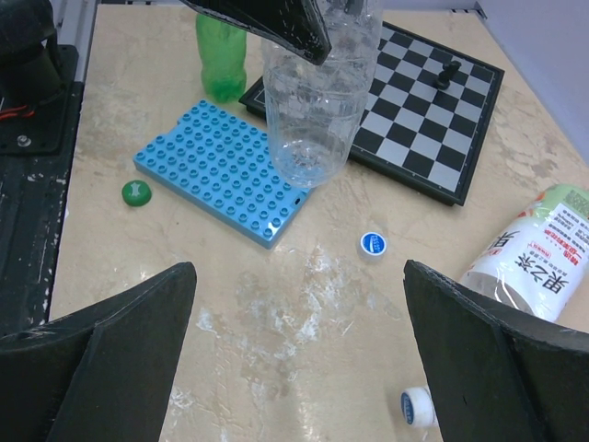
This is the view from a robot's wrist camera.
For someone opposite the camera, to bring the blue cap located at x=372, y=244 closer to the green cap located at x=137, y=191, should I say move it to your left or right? right
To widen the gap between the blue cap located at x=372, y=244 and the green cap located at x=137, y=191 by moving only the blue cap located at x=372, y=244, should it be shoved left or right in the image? right
